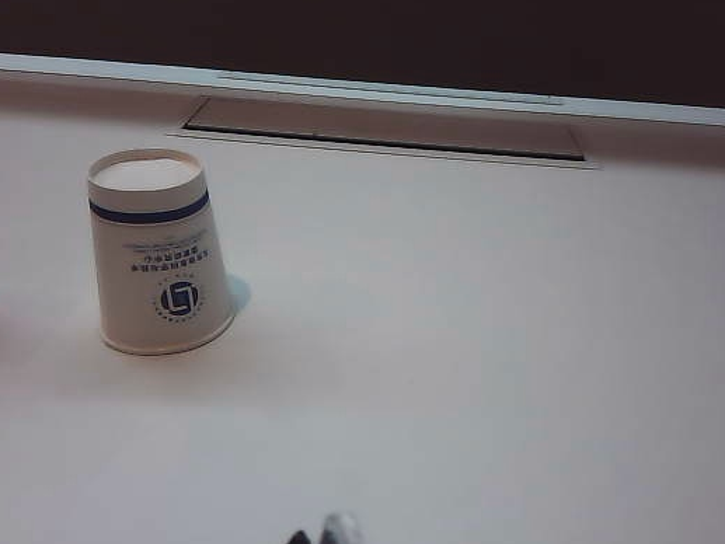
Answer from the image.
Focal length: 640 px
What's the depth to the surface at (405, 261)?
=> Approximately 42.1cm.
How far away does the surface at (663, 86) sit from the point where this was shot?
=> Approximately 66.3cm.
distance camera the surface at (463, 91)
=> Approximately 70.0cm.
Using depth, how far is the surface at (638, 509) from the surface at (669, 209)?
=> Approximately 31.8cm.
The surface at (673, 243) or the surface at (168, 474), farther from camera?
=> The surface at (673, 243).
